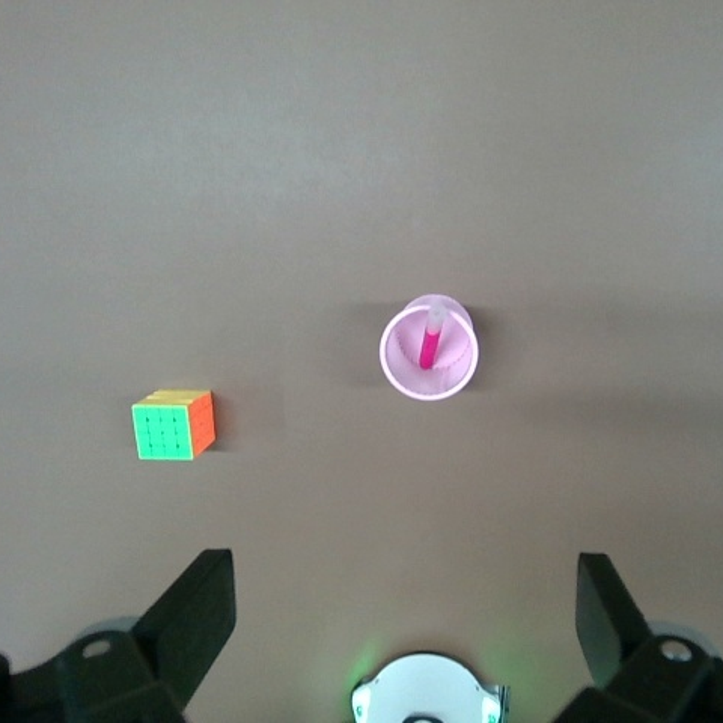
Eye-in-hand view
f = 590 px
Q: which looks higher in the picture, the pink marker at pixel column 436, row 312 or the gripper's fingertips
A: the pink marker at pixel column 436, row 312
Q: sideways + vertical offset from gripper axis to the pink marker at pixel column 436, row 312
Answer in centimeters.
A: 0.3 centimeters to the right, 8.0 centimeters up
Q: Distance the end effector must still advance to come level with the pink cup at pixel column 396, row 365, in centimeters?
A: 41.8 centimeters
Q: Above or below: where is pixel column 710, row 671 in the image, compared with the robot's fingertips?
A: below
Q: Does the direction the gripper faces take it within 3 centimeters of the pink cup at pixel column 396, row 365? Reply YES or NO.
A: NO
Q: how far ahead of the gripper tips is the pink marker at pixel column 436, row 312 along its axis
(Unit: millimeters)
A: 399 millimeters
